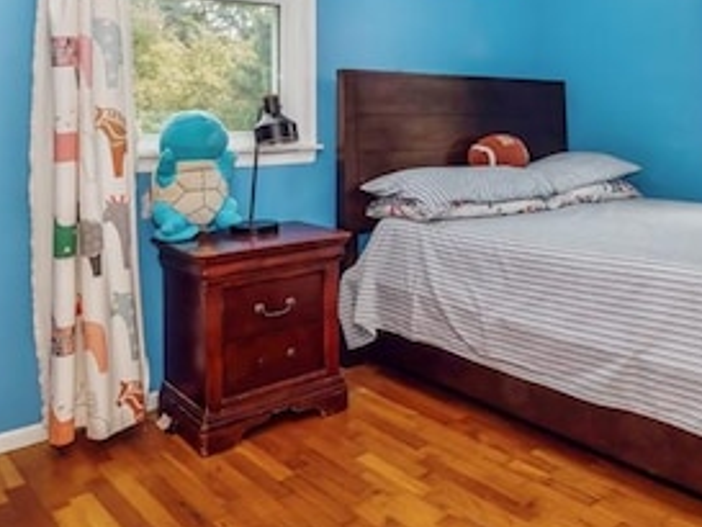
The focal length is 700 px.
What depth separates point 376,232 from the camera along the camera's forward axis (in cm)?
284

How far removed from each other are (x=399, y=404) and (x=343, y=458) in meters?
0.44

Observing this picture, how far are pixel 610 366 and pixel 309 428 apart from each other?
3.39 ft

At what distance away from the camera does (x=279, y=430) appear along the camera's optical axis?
98.1 inches

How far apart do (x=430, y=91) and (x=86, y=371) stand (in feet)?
5.80

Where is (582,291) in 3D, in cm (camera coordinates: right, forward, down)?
(68, 203, 8)

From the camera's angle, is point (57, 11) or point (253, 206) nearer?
point (57, 11)

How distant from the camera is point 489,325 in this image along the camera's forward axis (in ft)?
7.65

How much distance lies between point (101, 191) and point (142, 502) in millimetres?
882

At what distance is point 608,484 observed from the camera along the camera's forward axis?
2.05m

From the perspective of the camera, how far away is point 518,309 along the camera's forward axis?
2.23 meters

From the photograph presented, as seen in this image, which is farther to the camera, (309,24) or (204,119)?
(309,24)

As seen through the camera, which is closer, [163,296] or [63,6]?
[63,6]

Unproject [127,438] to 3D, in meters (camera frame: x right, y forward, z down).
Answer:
(-0.69, 2.52, 0.53)

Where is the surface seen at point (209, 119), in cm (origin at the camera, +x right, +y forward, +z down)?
(-46, 238, -49)

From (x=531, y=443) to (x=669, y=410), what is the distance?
582mm

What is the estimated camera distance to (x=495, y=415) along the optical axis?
8.39 feet

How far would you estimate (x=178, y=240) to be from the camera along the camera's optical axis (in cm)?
243

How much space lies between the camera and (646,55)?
10.8ft

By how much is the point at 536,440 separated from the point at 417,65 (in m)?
1.76

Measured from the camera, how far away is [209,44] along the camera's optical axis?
8.79ft
